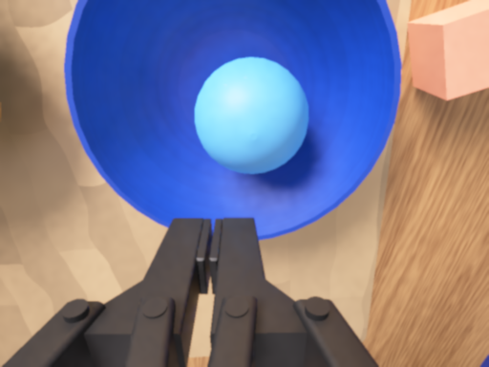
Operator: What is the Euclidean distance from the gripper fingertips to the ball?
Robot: around 6.1 centimeters
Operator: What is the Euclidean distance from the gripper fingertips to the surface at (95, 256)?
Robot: around 18.7 centimeters
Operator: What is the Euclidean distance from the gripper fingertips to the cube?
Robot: around 13.9 centimeters
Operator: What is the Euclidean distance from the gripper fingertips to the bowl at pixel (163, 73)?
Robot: around 12.0 centimeters
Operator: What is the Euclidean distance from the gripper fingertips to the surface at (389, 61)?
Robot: around 11.3 centimeters
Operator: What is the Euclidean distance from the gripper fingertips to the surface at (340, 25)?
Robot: around 12.1 centimeters
